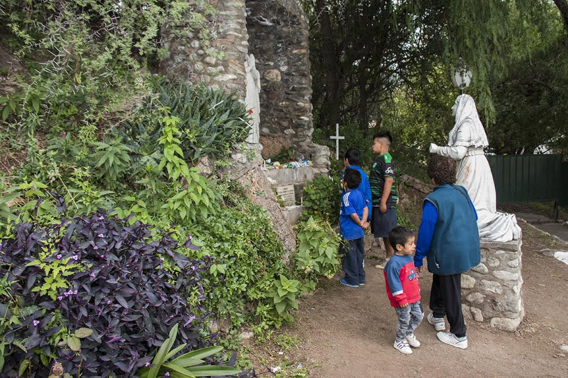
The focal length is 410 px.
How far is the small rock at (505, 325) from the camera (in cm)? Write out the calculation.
Edges: (489, 323), (519, 324)
Actual span: about 29.1 cm
Span in pixels = sqrt((519 - 489)^2 + (324 - 323)^2) = 30 px
Depth = focal length * actual span / span in pixels = 410 * 29.1 / 30 = 397.7 cm
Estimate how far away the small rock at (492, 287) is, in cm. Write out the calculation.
Edges: (479, 284), (502, 290)
Actual span: about 22.4 cm
Span in pixels = sqrt((502 - 479)^2 + (290 - 284)^2) = 24 px
Depth = focal length * actual span / span in pixels = 410 * 22.4 / 24 = 382.7 cm
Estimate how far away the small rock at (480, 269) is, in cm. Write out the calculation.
Edges: (471, 269), (487, 273)
Actual span: about 16.2 cm
Span in pixels = sqrt((487 - 471)^2 + (273 - 269)^2) = 16 px
Depth = focal length * actual span / span in pixels = 410 * 16.2 / 16 = 415.1 cm
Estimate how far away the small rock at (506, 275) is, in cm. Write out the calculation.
Edges: (492, 272), (519, 278)
Actual span: about 26.1 cm
Span in pixels = sqrt((519 - 492)^2 + (278 - 272)^2) = 28 px
Depth = focal length * actual span / span in pixels = 410 * 26.1 / 28 = 382.2 cm
